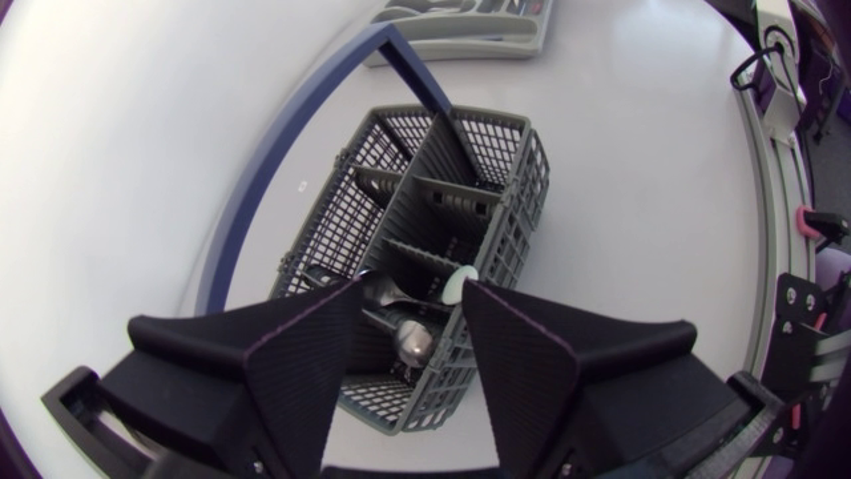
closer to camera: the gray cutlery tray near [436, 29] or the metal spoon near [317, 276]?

the metal spoon

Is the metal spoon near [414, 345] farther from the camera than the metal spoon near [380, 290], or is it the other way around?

the metal spoon near [380, 290]

